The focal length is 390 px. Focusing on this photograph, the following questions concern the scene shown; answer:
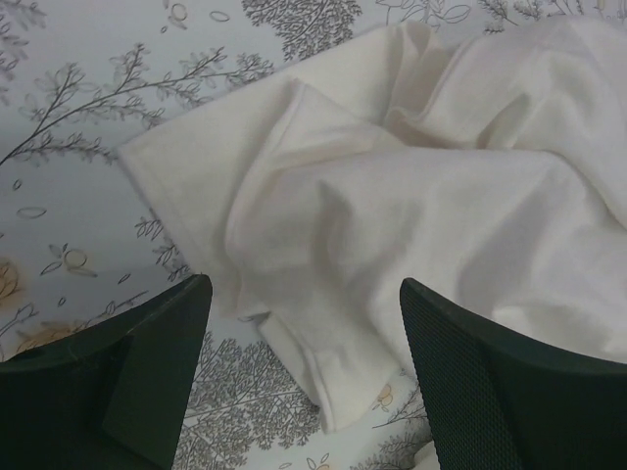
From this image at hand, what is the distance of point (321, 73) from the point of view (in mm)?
184

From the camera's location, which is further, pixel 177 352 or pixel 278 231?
pixel 278 231

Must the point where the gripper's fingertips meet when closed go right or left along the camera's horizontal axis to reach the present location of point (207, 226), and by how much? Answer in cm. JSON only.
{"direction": "left", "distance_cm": 4.4}

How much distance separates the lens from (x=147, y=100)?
0.16m

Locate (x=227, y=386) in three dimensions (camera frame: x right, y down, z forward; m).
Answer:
(-0.040, 0.075, 0.195)

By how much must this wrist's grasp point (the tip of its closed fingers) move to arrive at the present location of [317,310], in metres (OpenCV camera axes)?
(0.007, 0.018, 0.042)

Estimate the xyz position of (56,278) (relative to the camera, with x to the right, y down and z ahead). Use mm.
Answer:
(-101, 16, 154)

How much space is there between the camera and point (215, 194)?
0.572 ft

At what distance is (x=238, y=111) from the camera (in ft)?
0.56

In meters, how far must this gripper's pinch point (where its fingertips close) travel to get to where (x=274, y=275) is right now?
0.04

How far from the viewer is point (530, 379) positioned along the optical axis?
0.06 meters

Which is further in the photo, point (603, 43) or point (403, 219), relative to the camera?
point (603, 43)

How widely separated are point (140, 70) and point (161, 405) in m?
0.13

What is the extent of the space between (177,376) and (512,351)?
9.1cm

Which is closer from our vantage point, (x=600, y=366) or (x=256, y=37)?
(x=600, y=366)

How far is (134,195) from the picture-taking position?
160 mm

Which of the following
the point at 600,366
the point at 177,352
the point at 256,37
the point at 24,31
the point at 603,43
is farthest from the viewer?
the point at 603,43

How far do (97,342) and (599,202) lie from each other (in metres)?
0.23

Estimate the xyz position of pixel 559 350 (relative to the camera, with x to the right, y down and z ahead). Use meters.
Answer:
(0.052, 0.023, 0.078)

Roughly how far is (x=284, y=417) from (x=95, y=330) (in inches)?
5.94

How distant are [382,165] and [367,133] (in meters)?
0.04

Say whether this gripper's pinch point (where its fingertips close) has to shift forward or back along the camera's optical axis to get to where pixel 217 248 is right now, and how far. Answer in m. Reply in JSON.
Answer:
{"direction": "forward", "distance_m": 0.030}

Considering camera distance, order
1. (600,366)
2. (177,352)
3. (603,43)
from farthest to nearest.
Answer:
(603,43)
(177,352)
(600,366)

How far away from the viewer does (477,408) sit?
0.266ft

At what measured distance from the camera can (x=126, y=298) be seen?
16.7 cm

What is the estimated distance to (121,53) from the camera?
0.488 ft

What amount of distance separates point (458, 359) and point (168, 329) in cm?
7.7
